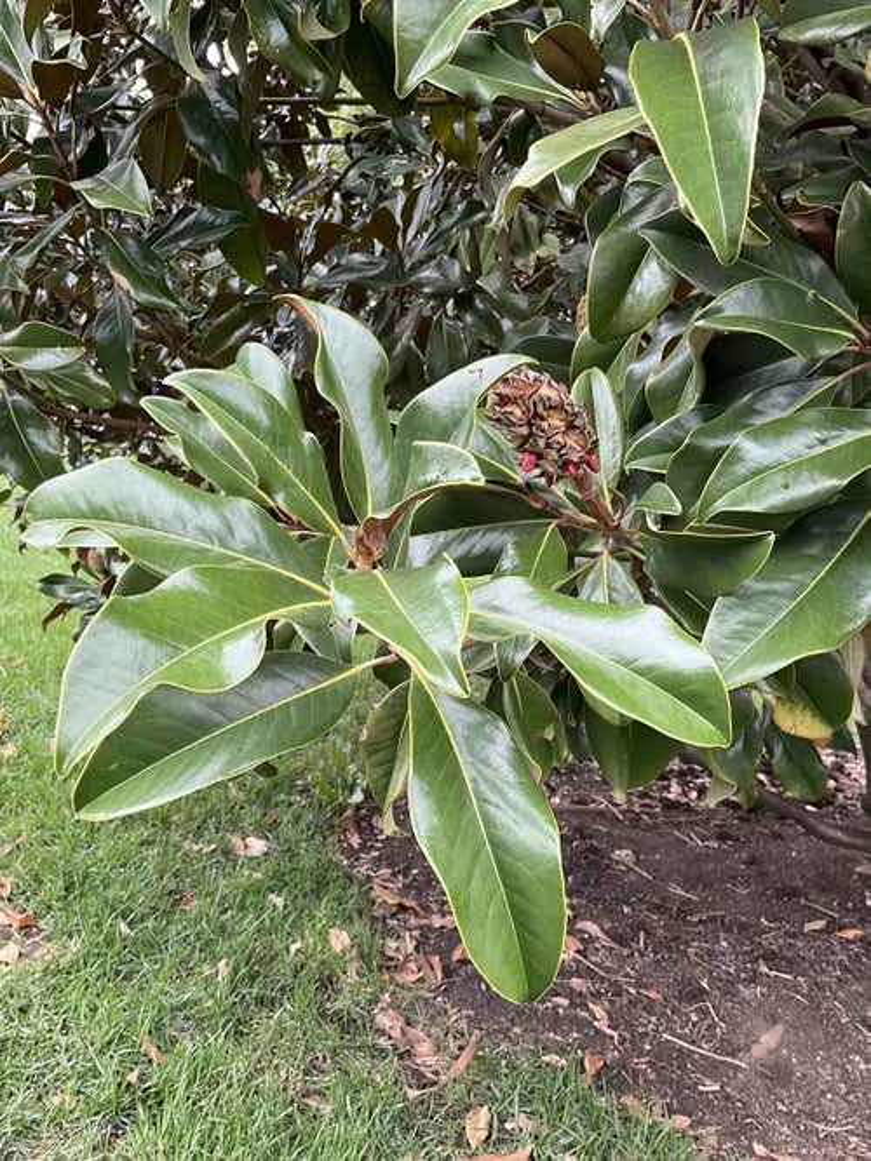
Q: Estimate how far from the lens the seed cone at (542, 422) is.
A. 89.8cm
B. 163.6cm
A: A
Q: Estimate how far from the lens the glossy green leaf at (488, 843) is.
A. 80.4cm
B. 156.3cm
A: A
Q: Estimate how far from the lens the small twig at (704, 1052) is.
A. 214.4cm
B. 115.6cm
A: A
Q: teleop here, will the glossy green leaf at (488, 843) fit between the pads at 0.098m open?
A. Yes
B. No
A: A
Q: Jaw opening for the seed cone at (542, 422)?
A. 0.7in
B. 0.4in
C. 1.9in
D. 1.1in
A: C
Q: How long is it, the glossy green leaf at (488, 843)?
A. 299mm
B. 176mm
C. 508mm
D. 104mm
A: B
